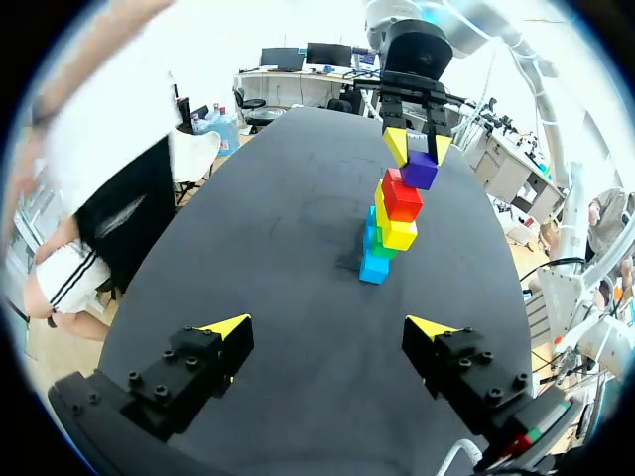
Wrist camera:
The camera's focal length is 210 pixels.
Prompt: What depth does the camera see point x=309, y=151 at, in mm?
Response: Approximately 467 mm.

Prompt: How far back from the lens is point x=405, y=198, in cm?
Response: Approximately 20.0 cm.

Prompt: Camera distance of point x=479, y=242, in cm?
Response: Approximately 34.9 cm.

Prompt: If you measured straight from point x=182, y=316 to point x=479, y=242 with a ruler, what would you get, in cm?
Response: Approximately 52.7 cm.

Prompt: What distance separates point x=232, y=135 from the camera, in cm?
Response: Approximately 164.2 cm.

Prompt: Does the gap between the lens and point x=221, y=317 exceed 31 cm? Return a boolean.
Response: False

